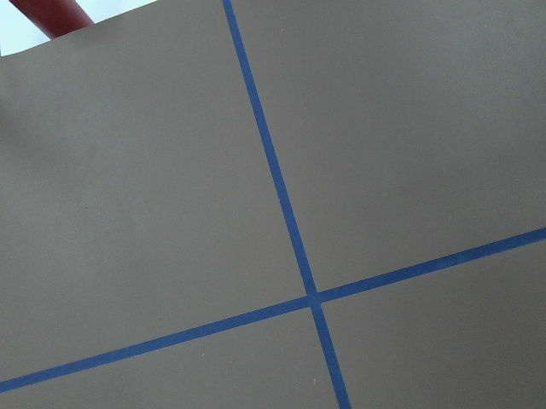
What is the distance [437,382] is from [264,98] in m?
0.313

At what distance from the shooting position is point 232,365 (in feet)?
1.179

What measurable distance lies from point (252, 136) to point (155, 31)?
0.186 m

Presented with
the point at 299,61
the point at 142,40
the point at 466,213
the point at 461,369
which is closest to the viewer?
the point at 461,369

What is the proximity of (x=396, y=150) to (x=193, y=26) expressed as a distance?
0.273 metres

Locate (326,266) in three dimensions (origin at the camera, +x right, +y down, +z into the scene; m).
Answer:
(0.049, 0.055, 0.368)

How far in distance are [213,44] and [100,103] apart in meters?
0.146

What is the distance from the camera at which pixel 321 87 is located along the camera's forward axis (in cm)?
41.5

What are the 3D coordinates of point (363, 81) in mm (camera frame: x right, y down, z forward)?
(92, -129, 409)

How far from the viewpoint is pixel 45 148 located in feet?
1.473

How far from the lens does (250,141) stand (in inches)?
16.20

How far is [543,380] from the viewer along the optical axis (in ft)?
1.040

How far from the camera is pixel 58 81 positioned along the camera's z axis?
470mm

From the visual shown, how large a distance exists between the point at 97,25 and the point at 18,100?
13.1 centimetres

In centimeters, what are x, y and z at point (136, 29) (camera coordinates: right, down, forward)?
(-16.3, -21.2, 47.2)

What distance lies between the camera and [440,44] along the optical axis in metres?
0.405

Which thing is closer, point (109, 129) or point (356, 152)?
point (356, 152)

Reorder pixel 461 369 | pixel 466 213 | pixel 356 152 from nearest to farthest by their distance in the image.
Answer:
pixel 461 369
pixel 466 213
pixel 356 152

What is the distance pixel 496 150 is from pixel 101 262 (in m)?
0.399

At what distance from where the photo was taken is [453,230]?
358mm

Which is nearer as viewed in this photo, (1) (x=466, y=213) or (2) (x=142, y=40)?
(1) (x=466, y=213)

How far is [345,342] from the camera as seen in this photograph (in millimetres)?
349

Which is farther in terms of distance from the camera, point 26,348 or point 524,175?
point 26,348
